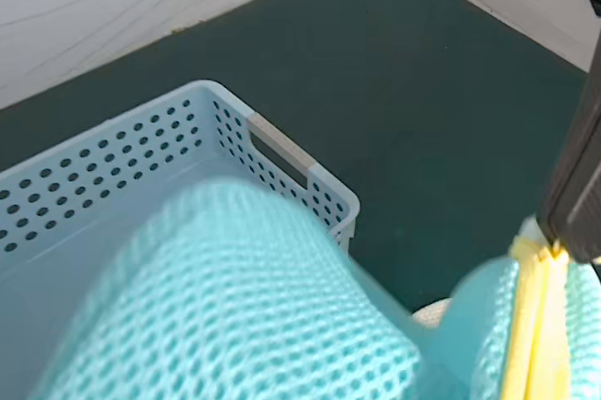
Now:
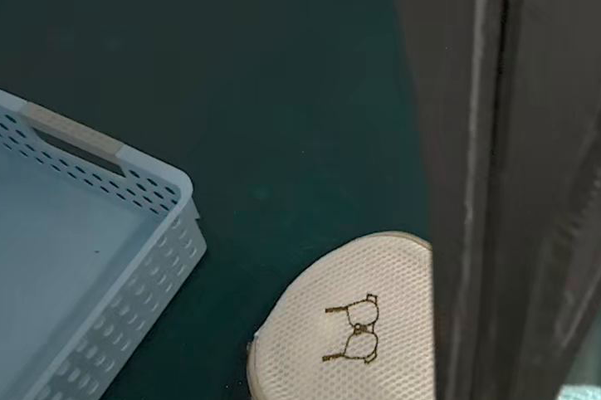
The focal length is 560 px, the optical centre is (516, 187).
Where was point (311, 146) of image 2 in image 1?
[448, 206]
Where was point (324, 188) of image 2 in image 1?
[451, 245]
